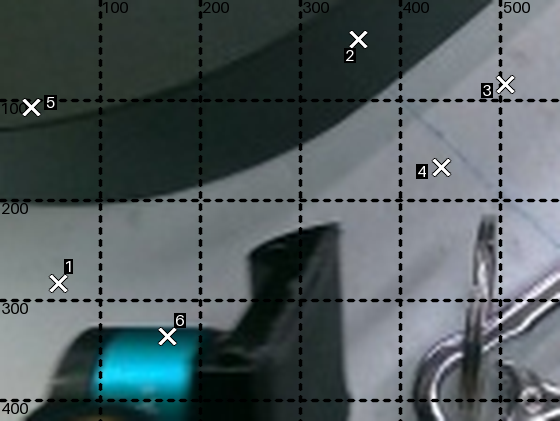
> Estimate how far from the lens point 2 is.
Roughly 4.7 inches.
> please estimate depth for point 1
Roughly 5.5 inches.
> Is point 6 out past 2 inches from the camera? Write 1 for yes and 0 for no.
1
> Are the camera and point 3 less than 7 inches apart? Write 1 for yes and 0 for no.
1
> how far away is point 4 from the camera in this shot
Roughly 5.2 inches.
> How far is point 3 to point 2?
Roughly 1.2 inches.
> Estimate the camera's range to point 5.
Roughly 5.9 inches.
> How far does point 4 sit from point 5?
Roughly 2.7 inches.
